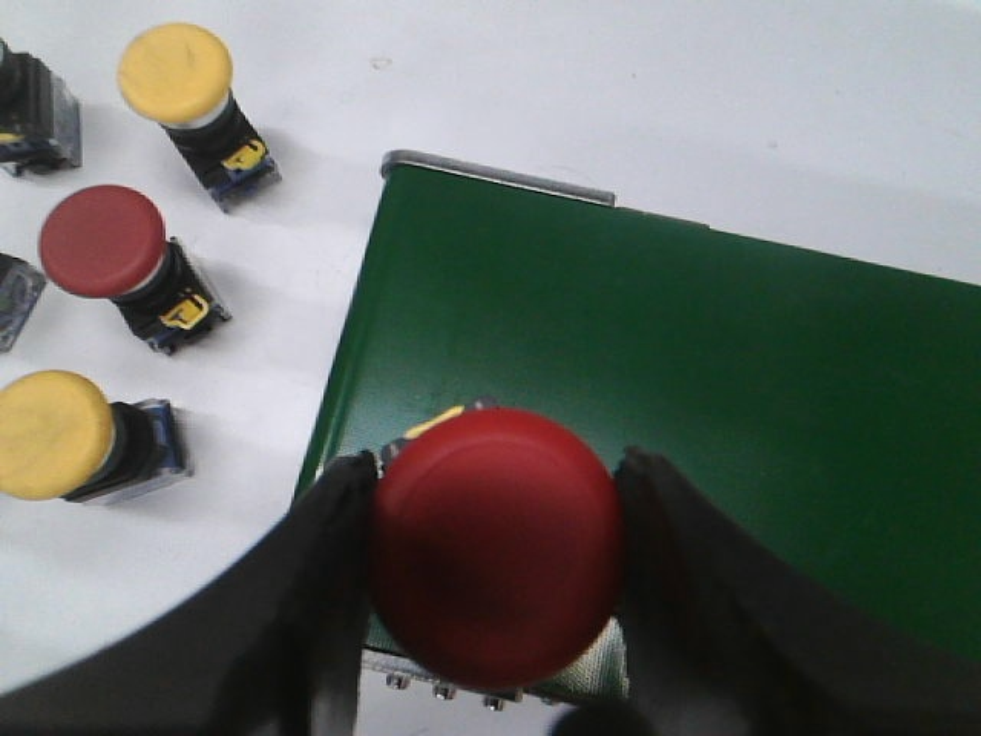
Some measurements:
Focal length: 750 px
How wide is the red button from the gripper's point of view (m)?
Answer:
0.036 meters
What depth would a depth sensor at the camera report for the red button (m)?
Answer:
0.107 meters
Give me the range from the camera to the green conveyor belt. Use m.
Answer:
0.240 meters
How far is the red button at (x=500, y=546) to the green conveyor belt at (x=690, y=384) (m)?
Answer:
0.148 meters
